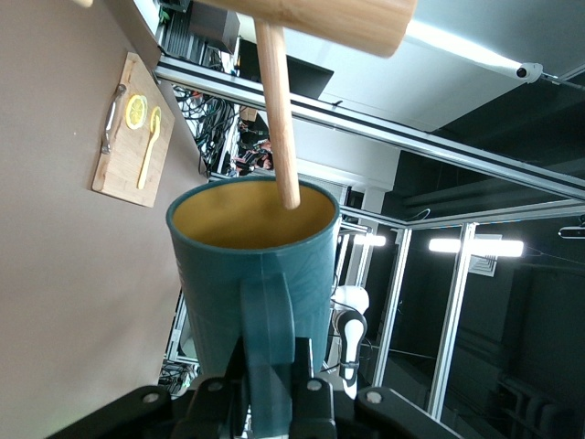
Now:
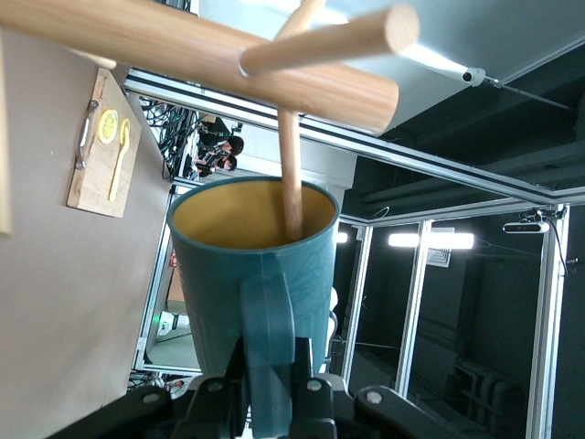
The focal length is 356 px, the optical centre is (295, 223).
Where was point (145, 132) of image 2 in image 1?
[179, 122]
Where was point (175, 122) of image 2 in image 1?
[211, 115]
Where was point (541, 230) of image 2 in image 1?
out of view
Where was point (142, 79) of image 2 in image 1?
[173, 66]
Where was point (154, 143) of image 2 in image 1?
[189, 135]
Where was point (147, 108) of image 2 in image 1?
[182, 99]
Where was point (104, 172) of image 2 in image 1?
[132, 159]
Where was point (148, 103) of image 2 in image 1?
[183, 94]
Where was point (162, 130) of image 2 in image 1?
[198, 123]
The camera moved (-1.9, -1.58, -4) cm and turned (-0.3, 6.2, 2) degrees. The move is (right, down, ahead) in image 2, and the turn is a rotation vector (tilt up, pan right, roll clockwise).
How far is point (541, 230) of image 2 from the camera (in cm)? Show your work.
In image 1: out of view, so can't triangulate
Estimated depth ≈ 89.7 cm
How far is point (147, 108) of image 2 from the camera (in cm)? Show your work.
In image 1: (182, 99)
Lens distortion: small
With the camera's turn undone = (182, 99) rotated by (0.3, -6.2, -2) degrees = (133, 96)
Shift in x = 133 − 147 = -14 px
Pixels from centre = 133 − 295 = -162 px
Depth = (focal length × move right − pixels from centre × move ahead) ÷ shift = (356 × (-1.9) − (-162) × (-4)) ÷ (-14) = (-676.4 − 648) ÷ (-14) = -1324.4 ÷ (-14) = 94.6 cm
